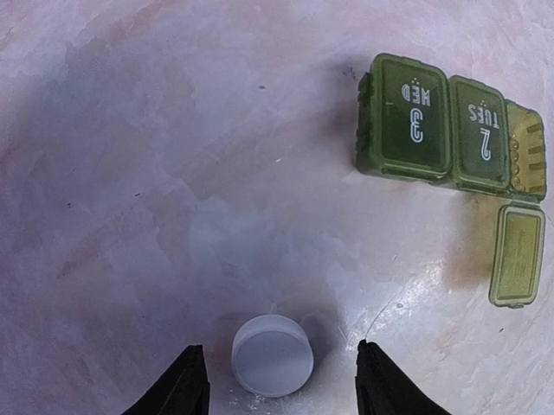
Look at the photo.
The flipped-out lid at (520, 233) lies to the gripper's right.
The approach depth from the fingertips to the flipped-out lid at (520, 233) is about two centimetres.
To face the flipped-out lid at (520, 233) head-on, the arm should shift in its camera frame up.
